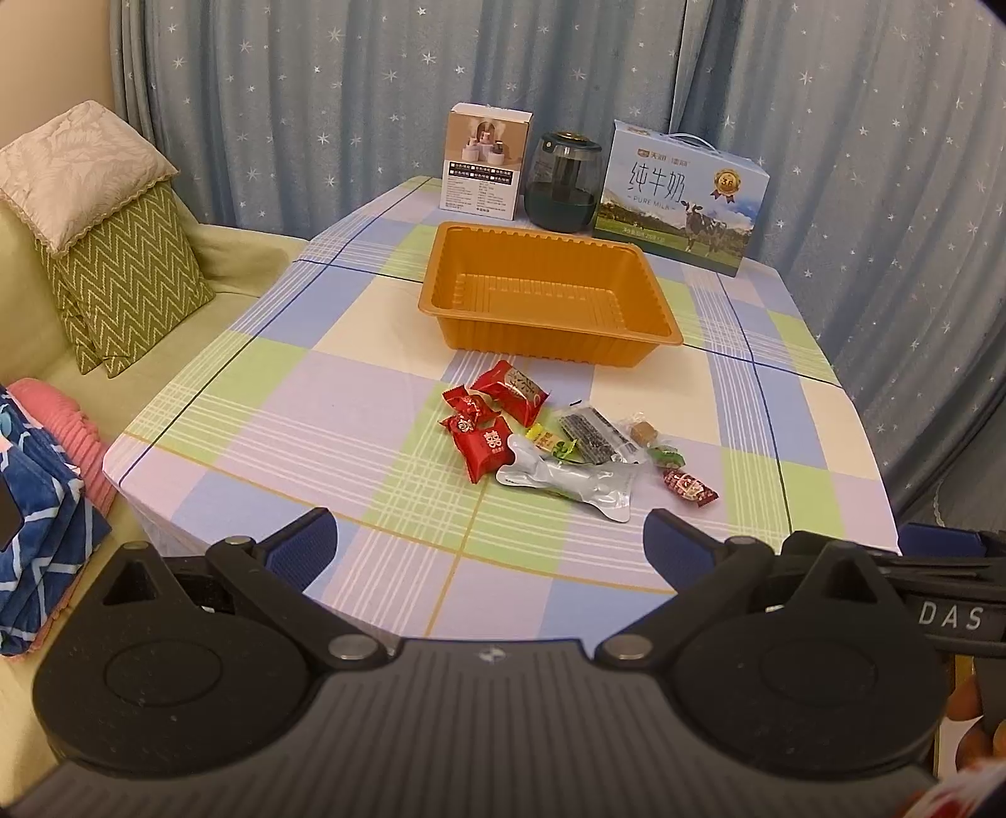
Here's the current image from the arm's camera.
Would the orange tray at (536,294) fit inside a box that only just holds the red packet at (522,399)?
no
Claim one says the orange tray at (536,294) is the smaller object; claim two says the red packet at (522,399) is the smaller object. Which is wrong, claim one or claim two?
claim one
